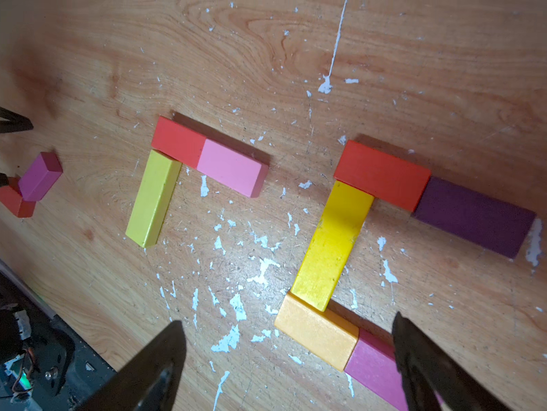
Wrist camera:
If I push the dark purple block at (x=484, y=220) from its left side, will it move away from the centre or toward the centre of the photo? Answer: away from the centre
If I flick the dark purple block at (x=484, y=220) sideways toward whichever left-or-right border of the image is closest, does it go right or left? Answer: right
